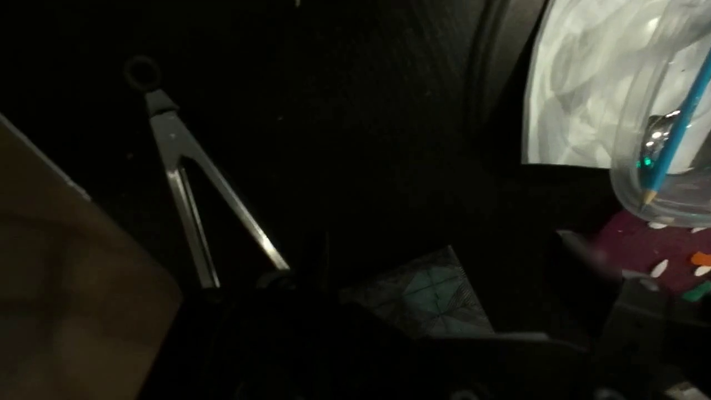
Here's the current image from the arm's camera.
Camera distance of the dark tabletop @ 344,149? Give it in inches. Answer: 12 in.
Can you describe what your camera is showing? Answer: A dimly lit black surface holds silver tongs, a patterned square, a white sheet, and a clear plastic container with a blue pencil across it, next to a dark pink item with colorful spots.
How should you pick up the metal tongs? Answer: Grip them across the arms near the hinged end, and keep hold so they don't swing open.
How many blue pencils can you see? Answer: Just one.
